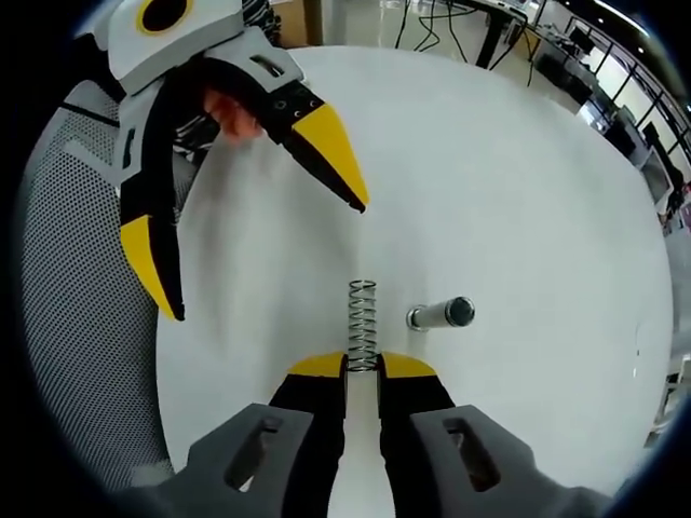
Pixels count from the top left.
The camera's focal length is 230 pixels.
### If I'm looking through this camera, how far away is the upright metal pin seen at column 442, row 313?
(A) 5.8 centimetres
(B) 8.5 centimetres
(B)

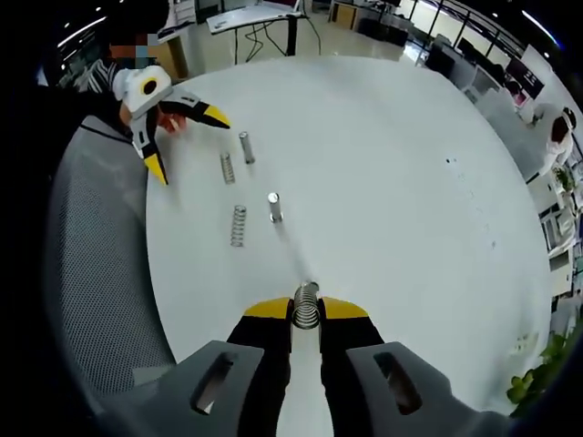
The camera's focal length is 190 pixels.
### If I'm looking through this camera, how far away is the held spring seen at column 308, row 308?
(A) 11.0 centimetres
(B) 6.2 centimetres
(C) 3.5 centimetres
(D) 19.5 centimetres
(A)

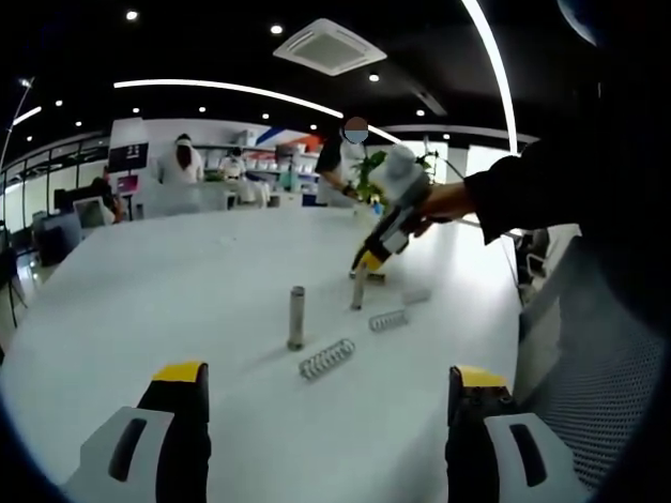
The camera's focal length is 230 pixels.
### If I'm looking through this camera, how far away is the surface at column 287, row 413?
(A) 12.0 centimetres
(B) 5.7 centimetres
(A)

